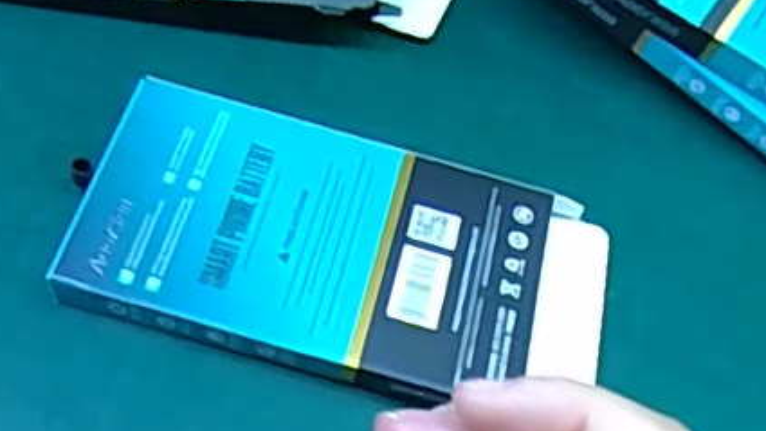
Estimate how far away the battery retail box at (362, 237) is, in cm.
30.0
